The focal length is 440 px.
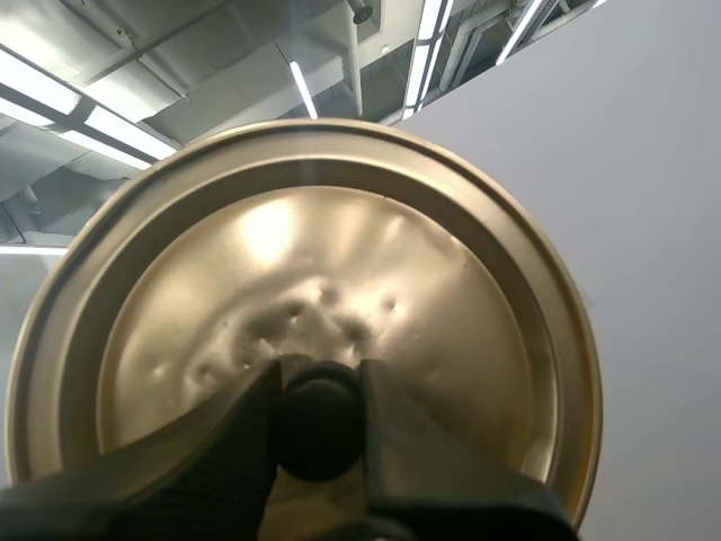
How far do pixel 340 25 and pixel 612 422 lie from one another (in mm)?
2661

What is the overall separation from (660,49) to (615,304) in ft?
0.79

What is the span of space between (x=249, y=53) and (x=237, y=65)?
0.350 feet

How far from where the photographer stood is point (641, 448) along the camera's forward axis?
402mm

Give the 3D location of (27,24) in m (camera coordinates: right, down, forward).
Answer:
(-1.492, -1.075, 1.908)

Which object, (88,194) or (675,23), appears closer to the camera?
(675,23)

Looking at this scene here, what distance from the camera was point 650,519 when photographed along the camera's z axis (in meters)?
0.40

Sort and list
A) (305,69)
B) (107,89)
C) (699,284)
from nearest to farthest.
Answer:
(699,284) → (107,89) → (305,69)

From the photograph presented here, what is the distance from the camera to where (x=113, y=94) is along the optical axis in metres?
2.44

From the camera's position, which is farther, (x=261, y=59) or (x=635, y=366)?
(x=261, y=59)

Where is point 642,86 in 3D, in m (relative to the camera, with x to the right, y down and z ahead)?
(0.255, -0.171, 0.404)

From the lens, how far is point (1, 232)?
252.3cm

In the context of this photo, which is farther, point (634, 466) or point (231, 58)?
point (231, 58)

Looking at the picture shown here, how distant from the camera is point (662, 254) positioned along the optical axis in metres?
0.40

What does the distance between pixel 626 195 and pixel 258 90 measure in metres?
2.81

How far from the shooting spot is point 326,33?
2.54m

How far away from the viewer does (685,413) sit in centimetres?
40.1

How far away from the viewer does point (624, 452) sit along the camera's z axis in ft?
1.32

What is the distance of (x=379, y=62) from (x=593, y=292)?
10.808 feet

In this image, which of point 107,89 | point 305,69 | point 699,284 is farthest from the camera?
point 305,69

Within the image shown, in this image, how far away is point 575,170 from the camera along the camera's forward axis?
1.328 feet

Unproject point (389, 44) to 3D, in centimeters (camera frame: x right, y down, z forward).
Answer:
(13.5, -147.1, 284.8)

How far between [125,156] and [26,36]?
2.526 ft
